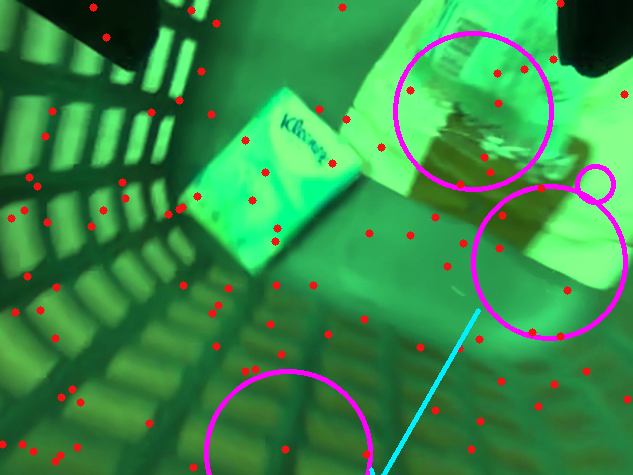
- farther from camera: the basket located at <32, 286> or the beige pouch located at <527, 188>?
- The beige pouch
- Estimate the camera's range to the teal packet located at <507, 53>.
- 21.9cm
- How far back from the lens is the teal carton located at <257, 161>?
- 25.6cm
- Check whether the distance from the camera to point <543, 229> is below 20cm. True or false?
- False
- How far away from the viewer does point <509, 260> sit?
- 28.2cm
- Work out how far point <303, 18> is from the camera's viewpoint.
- 26.8cm
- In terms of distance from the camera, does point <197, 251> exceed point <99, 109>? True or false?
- True
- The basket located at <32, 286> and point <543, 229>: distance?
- 21.6cm
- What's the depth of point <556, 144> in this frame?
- 22.5cm
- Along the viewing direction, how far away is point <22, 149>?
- 17.3cm
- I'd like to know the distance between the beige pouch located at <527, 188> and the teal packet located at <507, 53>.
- 6.4cm
